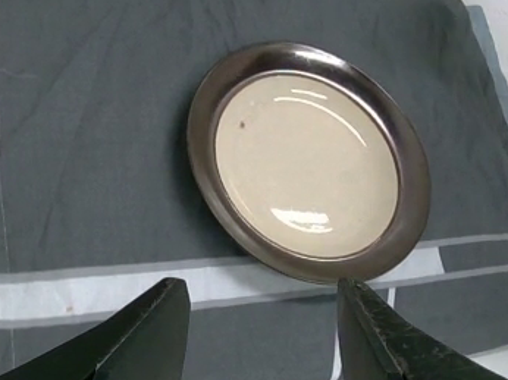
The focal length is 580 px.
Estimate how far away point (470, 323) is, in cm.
50.6
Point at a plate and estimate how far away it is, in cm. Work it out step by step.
Pixel: (309, 159)
Opposite edges: (212, 68), (402, 258)
Size in pixels = √((402 - 212)² + (258 - 68)²) = 269 px
Real size ≈ 22.0 cm
Distance from the camera = focal length · real size / size in pixels = 580 · 22.0 / 269 = 47.4 cm
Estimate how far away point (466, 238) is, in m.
0.543
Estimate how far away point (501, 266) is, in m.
0.547
